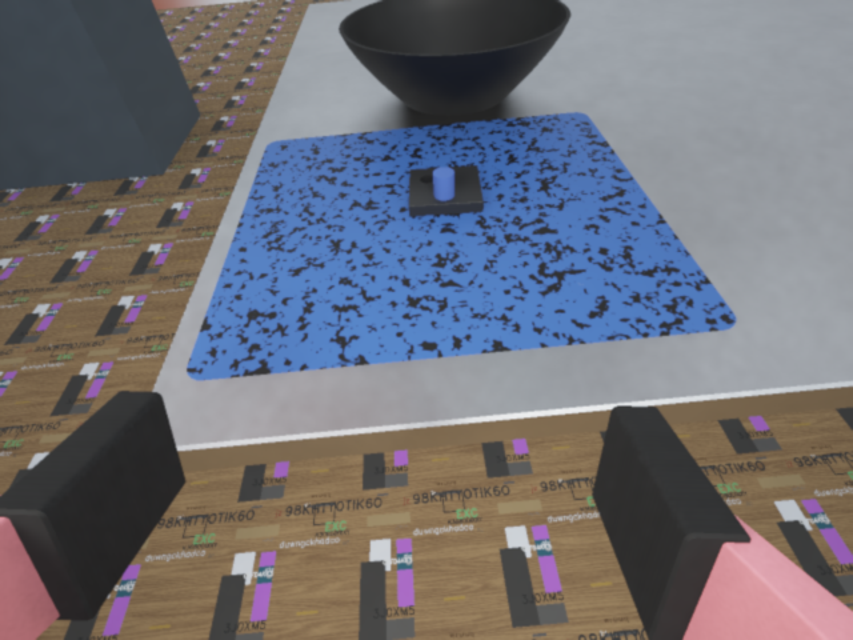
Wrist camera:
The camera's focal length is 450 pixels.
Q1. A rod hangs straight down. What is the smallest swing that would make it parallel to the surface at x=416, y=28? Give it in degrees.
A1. About 37°

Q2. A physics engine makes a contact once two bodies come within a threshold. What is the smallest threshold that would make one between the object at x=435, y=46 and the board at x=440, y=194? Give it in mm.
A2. About 97 mm

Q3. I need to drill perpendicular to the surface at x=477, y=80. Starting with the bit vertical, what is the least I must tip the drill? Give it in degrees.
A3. About 54°

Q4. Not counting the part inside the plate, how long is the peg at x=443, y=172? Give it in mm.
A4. About 21 mm

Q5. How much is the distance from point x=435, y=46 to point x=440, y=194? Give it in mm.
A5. About 342 mm

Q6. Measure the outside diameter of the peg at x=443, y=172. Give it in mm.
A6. About 18 mm

